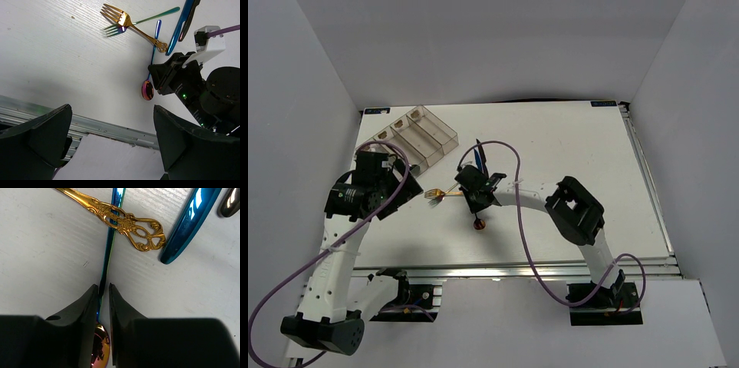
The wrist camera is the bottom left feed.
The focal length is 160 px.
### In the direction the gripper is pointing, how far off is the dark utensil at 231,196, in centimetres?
2.5 centimetres

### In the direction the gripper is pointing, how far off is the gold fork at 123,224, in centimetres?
2.1 centimetres

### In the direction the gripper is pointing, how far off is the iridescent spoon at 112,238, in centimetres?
1.7 centimetres

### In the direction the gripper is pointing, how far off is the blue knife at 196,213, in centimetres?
2.0 centimetres

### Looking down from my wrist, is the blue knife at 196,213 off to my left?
no

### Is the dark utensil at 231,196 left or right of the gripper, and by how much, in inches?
right: 3.4 inches

